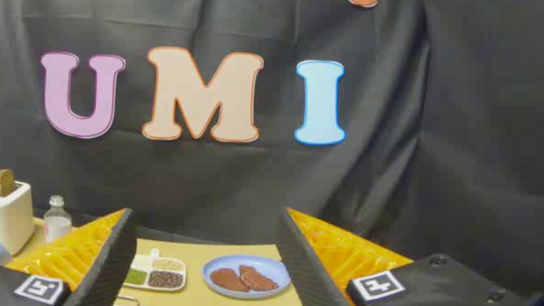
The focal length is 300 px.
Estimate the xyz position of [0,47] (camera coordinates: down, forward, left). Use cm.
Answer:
(-37.8, 66.7, 95.1)

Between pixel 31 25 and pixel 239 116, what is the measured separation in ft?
2.76

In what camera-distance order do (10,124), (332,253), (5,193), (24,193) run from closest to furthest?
1. (332,253)
2. (5,193)
3. (24,193)
4. (10,124)

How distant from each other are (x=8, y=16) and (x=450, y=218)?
1696 millimetres

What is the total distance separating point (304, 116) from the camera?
0.93 meters

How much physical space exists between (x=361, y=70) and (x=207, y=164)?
60.9 cm

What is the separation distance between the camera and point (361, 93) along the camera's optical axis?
3.093 feet

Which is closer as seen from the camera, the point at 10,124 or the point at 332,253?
the point at 332,253

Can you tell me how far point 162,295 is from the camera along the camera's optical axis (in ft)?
1.71

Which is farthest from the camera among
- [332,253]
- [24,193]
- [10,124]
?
[10,124]

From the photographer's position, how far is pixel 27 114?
29.50 inches

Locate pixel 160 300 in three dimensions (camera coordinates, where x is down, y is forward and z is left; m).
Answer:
(0.352, 0.505, 0.197)

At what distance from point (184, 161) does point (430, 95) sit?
849mm

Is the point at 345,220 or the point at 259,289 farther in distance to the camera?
the point at 345,220

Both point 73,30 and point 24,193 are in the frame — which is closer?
point 24,193

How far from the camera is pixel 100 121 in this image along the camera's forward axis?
0.82 metres

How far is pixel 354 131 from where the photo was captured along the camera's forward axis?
0.94 metres

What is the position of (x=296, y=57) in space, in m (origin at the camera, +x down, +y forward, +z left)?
(-0.349, 0.921, -0.086)

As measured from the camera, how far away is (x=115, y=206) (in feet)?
2.82

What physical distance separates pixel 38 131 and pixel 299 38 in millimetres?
952

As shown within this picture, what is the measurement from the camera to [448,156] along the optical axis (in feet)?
2.74

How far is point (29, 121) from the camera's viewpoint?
2.477ft

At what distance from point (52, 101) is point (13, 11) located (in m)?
0.46
